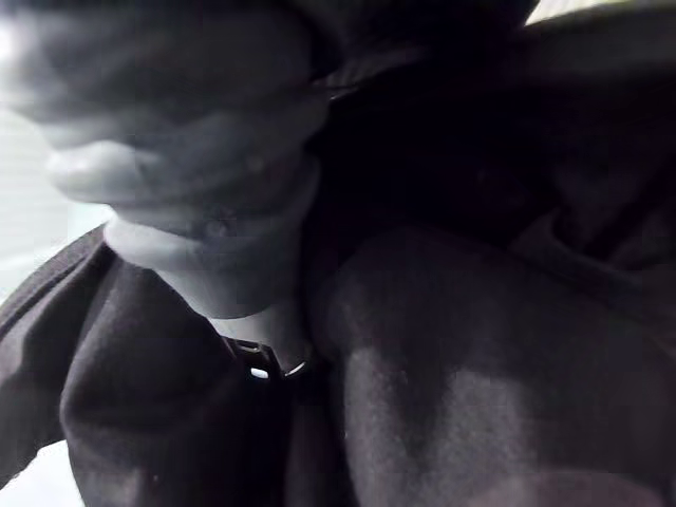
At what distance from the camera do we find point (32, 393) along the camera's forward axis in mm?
89

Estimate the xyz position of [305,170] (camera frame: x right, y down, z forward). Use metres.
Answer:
(-0.005, -0.020, 0.067)

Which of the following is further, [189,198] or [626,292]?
[626,292]

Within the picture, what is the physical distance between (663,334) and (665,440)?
0.086ft

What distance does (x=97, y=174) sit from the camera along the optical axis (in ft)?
0.18

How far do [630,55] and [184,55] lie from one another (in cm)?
11.9

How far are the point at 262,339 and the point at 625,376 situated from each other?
0.293ft

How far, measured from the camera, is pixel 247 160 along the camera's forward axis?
5.9 cm

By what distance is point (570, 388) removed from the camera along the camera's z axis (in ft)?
0.24

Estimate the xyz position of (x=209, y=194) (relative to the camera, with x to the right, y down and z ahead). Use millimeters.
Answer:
(-23, -13, 60)

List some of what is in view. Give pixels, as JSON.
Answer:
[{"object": "black garment", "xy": [475, 370]}]

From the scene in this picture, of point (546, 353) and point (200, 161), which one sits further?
point (546, 353)

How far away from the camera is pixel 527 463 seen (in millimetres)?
64

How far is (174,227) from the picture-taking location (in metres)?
0.06

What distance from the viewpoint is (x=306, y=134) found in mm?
62

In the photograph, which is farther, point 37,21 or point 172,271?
point 172,271

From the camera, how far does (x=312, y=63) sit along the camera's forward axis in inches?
2.35
